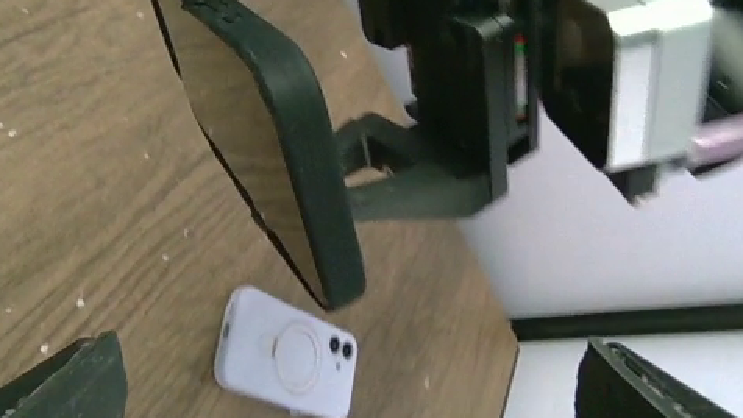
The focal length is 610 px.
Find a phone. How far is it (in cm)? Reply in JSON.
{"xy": [281, 356], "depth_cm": 47.7}
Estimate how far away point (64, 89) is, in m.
0.391
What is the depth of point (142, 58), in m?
0.447
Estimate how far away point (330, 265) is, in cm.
14.7
